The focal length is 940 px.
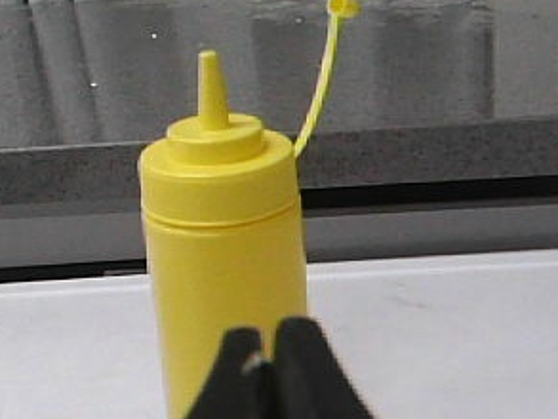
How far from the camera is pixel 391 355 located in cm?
53.5

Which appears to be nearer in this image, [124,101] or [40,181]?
[40,181]

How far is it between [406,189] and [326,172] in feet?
0.219

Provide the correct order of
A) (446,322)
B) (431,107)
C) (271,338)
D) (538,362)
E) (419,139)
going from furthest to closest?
(431,107) > (419,139) > (446,322) > (538,362) > (271,338)

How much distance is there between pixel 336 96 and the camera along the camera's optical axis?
0.689m

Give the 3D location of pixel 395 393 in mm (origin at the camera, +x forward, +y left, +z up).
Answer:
(501, -61, -96)

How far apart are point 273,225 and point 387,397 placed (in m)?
0.184

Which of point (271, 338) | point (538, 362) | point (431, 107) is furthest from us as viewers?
point (431, 107)

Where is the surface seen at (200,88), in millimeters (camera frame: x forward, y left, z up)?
(355, 30, 46)

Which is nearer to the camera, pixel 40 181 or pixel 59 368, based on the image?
pixel 59 368

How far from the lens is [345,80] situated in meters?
0.728

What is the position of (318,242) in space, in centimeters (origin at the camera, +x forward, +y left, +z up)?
(65.0, -2.8, -2.3)

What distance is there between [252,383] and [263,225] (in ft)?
0.816

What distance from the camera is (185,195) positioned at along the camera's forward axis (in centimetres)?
33.9

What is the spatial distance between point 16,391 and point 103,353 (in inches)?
2.15

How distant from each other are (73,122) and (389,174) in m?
0.229

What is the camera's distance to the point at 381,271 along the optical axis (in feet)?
2.061

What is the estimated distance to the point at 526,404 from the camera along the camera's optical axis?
1.578 feet

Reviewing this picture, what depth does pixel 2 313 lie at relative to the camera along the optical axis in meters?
0.611

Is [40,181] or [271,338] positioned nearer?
[271,338]

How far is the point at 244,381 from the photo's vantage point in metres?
0.097

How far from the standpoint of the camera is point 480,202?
639mm

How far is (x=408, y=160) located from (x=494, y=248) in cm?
9.3
